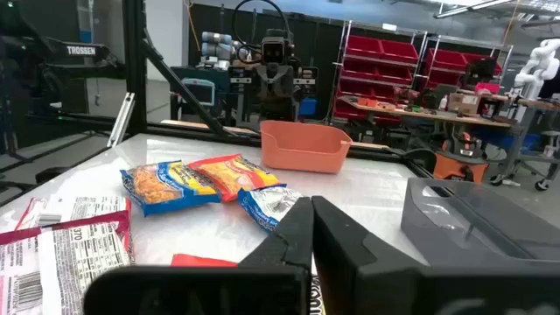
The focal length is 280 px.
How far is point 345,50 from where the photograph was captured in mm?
4136

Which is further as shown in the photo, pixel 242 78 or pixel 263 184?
pixel 242 78

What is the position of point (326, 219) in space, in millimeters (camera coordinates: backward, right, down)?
(-83, 13, 18)

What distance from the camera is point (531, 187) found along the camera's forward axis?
316.7cm

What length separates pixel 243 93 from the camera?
0.593 metres

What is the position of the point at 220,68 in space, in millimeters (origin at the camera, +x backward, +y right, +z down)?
(-2688, -574, -851)

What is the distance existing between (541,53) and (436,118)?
44.85 inches

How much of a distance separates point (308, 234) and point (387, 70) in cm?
459.0

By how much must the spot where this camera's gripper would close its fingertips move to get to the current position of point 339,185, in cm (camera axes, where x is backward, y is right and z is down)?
(-47.1, 10.9, 3.6)

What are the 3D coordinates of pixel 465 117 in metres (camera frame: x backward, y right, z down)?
(-3.081, 2.008, -0.446)

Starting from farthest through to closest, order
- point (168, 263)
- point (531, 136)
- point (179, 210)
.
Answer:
1. point (531, 136)
2. point (179, 210)
3. point (168, 263)

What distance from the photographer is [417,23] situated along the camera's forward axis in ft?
13.486

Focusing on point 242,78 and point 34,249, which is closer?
point 34,249

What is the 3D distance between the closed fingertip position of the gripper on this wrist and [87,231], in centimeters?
25.3

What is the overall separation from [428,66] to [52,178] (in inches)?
183.52

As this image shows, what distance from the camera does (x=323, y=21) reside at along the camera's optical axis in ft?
13.385

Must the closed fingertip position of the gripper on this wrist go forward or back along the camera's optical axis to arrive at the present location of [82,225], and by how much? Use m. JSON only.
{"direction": "forward", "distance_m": 0.163}

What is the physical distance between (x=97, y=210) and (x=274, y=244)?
343mm

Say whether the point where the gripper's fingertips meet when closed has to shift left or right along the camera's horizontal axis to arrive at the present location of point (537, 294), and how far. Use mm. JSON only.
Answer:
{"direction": "right", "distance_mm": 21}

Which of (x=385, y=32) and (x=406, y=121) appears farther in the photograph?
(x=385, y=32)

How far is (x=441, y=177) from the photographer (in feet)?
8.515

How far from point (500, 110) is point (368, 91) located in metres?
1.626

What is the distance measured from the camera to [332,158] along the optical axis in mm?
595

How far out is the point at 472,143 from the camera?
100.77 inches

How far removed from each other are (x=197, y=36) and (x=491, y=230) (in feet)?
13.102

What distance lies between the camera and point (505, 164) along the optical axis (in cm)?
311.3

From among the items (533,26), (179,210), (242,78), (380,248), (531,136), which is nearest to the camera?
(380,248)
